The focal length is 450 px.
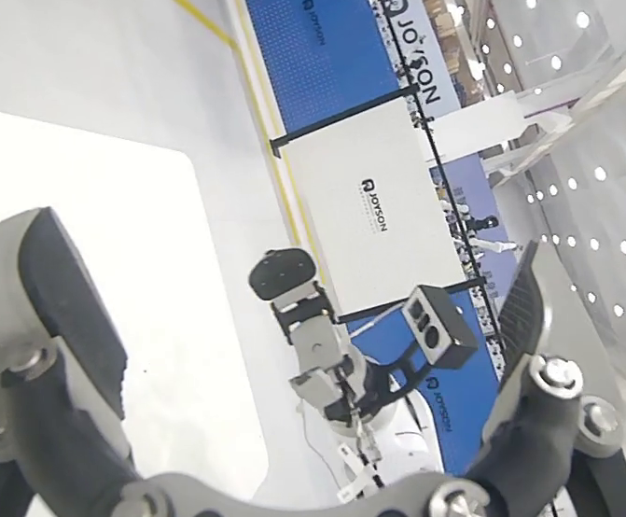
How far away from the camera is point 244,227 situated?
2.703 meters

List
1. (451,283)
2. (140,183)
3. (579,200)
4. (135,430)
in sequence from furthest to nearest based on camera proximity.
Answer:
(579,200) → (451,283) → (140,183) → (135,430)

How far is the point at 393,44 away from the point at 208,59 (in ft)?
4.663

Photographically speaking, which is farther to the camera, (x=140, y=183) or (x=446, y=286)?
(x=446, y=286)

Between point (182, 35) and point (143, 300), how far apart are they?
94.11 inches

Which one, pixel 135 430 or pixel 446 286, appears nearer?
pixel 135 430

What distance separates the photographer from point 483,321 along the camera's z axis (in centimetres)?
326.3

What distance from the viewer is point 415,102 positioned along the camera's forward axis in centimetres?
315.1

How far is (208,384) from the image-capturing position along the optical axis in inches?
28.20

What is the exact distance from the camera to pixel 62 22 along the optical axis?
1.581m

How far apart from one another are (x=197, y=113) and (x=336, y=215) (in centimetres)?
141.0

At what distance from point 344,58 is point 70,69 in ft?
7.321

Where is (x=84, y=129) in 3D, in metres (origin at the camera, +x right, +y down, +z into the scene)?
(-0.831, -0.468, 1.576)

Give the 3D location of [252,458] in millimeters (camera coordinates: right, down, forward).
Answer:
(-105, 345, 792)

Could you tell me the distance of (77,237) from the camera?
1.702 ft

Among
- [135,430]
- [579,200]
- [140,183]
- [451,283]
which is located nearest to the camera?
[135,430]

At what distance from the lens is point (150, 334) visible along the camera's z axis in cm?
60.7

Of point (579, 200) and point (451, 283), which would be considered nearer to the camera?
point (451, 283)

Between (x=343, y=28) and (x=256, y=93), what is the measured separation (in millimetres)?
837

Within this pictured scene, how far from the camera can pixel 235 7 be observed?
3.496 metres

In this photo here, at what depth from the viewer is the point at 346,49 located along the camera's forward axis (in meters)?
3.288

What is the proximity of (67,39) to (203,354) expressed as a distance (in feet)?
4.913

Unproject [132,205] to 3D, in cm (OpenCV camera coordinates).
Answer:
(-25.6, -7.5, 62.7)
